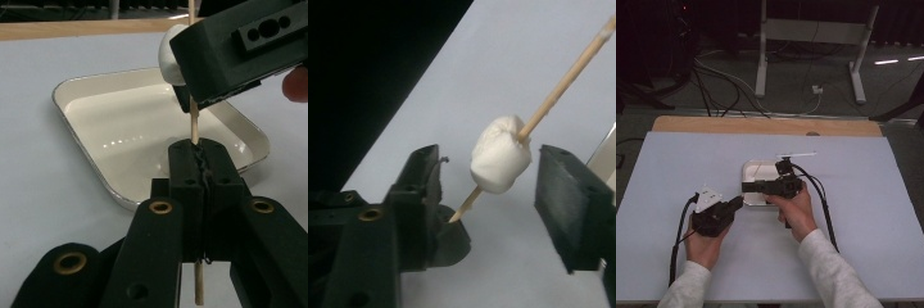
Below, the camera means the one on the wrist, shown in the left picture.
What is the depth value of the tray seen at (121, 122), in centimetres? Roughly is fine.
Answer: About 25 cm
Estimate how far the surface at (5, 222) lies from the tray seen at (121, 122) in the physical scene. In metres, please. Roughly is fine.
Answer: About 0.12 m
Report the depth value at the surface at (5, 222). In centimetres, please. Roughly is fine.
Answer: About 17 cm
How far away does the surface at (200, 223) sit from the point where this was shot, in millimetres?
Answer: About 77 mm
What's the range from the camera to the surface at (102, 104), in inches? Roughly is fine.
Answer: About 10 in
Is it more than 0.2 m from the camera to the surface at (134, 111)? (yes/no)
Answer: Yes
